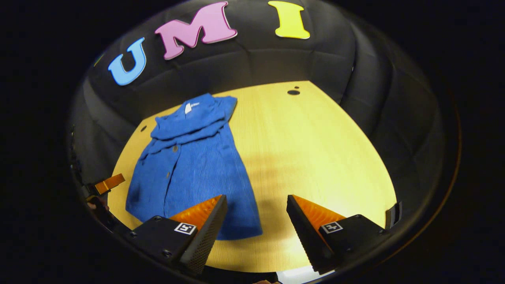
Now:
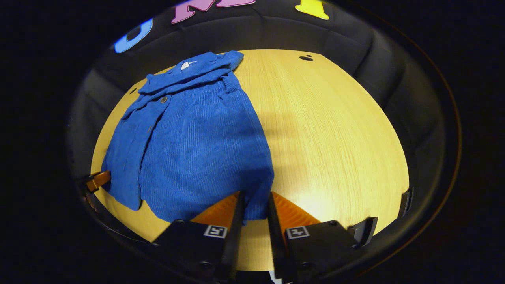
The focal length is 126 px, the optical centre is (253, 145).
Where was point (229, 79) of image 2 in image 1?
[224, 134]
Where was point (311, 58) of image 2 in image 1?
[298, 91]
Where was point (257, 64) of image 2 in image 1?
[249, 109]
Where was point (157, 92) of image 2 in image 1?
[168, 140]
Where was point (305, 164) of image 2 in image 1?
[282, 201]
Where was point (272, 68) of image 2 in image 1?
[261, 113]
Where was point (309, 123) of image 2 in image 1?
[287, 168]
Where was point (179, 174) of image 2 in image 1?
hidden
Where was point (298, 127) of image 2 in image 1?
[278, 173]
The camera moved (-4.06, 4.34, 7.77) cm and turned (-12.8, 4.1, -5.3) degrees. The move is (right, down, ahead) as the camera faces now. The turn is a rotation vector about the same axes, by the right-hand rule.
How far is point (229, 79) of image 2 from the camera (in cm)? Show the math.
In image 1: (224, 134)
Lens distortion: too large to triangulate
Depth ≈ 24.2 cm
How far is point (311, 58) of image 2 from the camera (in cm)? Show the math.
In image 1: (298, 91)
Lens distortion: too large to triangulate
Depth ≈ 36.2 cm
